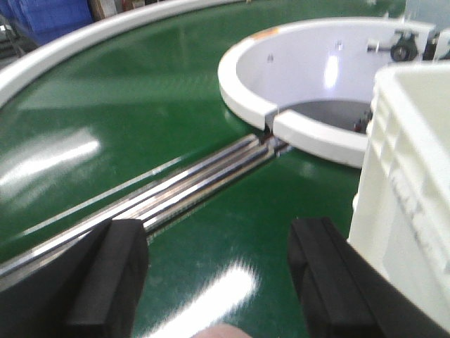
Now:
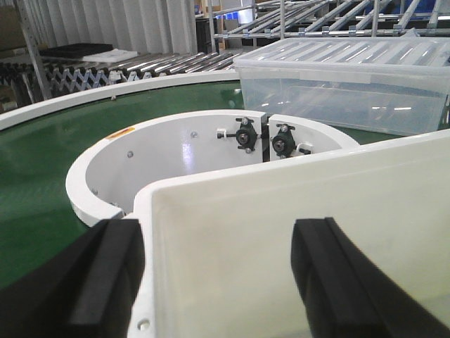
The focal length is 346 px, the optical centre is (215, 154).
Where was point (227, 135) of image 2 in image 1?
[379, 49]
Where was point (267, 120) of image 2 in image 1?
[436, 36]
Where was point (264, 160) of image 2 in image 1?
hidden
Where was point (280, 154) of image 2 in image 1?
hidden
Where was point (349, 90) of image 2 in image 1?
out of view
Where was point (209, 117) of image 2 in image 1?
[363, 25]
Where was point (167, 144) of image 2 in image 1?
[309, 52]
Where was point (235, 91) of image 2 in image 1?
[389, 0]
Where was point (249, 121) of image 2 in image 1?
[412, 36]
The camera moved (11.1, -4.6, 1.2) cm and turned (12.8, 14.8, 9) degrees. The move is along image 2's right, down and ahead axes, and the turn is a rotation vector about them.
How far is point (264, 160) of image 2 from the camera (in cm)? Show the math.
Same point in image 1: hidden, so can't triangulate
Depth by eye ~ 101.8 cm
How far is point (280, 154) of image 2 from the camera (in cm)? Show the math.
Same point in image 1: hidden, so can't triangulate
Depth by eye ~ 95.4 cm
